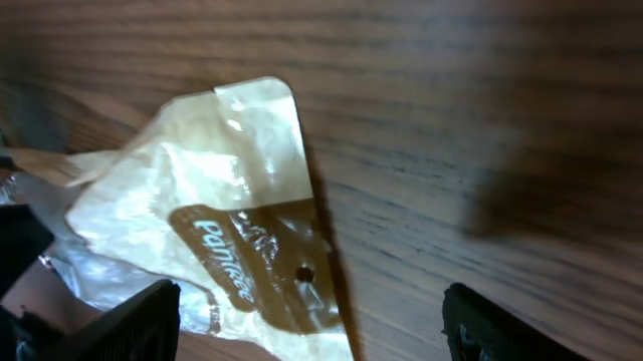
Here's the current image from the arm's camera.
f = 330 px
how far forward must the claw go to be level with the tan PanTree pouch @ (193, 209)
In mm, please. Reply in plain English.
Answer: In the pointing direction, the distance still to close between the jaws and the tan PanTree pouch @ (193, 209) is 44 millimetres.
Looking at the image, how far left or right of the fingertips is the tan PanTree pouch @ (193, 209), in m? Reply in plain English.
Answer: In the left-right direction, the tan PanTree pouch @ (193, 209) is displaced from the claw by 0.052 metres left.
